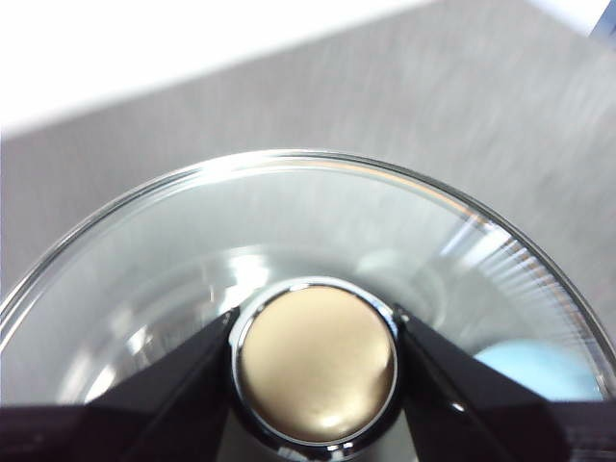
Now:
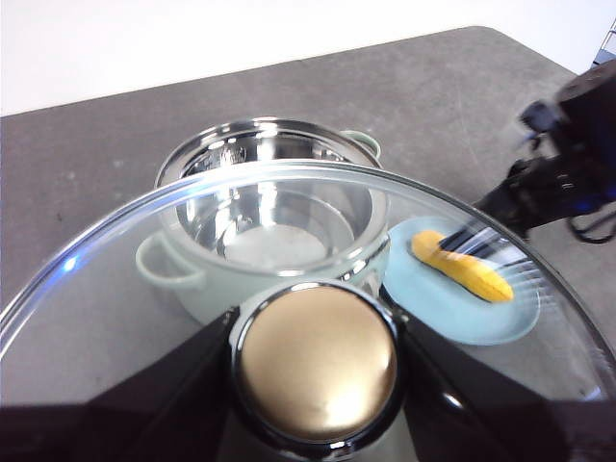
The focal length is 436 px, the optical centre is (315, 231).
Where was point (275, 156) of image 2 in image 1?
hidden
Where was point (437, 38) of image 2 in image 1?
[445, 5]
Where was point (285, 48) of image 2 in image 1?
[245, 34]
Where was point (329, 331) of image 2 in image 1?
moved
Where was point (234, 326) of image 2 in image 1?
on the gripper
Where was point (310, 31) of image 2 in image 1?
[279, 7]
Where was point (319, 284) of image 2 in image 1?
moved
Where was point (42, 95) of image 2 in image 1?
out of view
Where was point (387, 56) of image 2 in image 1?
[385, 37]
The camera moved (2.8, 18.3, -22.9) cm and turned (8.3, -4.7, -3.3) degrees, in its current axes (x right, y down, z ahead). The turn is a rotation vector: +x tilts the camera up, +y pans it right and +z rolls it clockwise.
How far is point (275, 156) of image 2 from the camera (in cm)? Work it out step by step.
In image 1: hidden, so can't triangulate
Depth by eye ≈ 53.8 cm
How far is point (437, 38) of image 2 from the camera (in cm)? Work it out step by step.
In image 1: (445, 5)
Lens distortion: small
With the camera's turn undone = (445, 5) rotated by (-8.3, 4.7, 3.3) degrees = (487, 83)
Disparity in x = 487 - 437 = 50 px
Pixels from centre = 487 - 315 = 172 px
Depth = (focal length · move right - pixels from centre · move ahead) / disparity = (436 · 2.8 - 172 · (-22.9)) / 50 = (1220.8 - (-3938.8)) / 50 = 5159.6 / 50 = 103.2 cm
